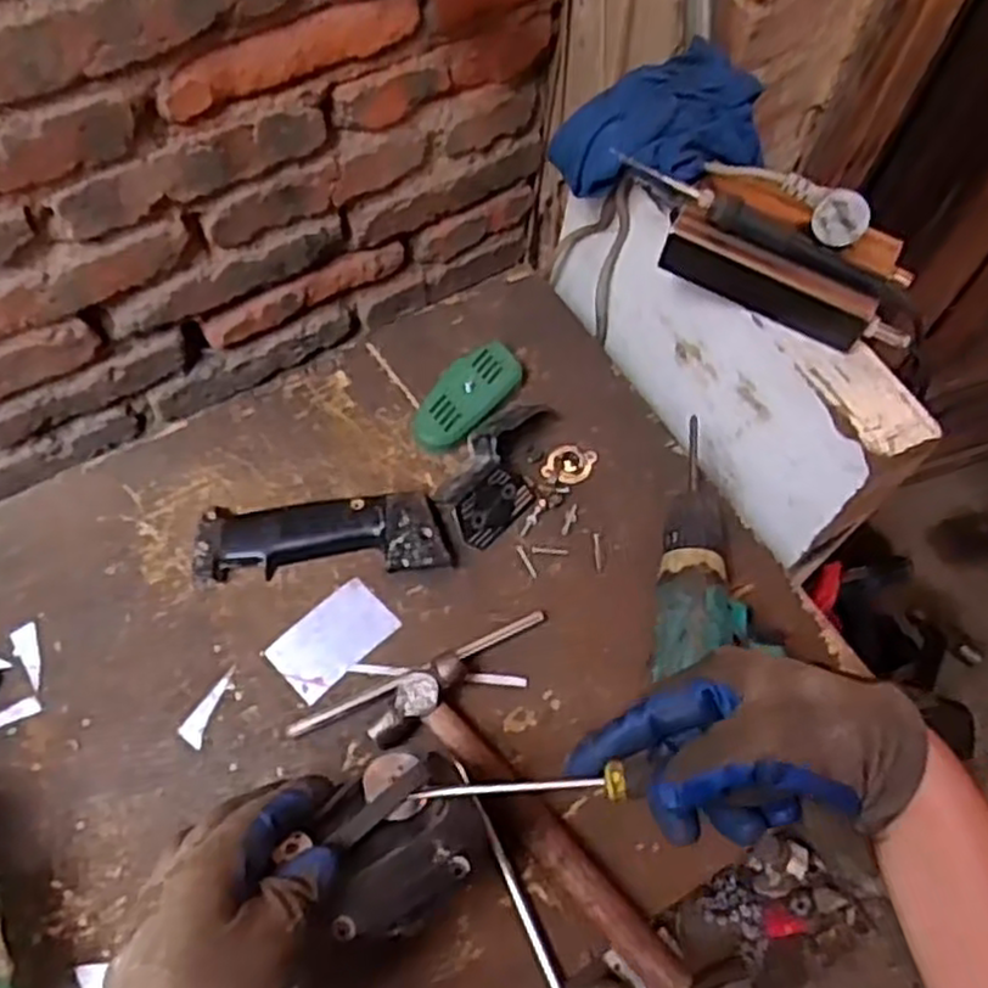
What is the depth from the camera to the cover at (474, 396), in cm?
68.9
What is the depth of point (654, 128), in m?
0.61
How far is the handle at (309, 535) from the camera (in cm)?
62.9
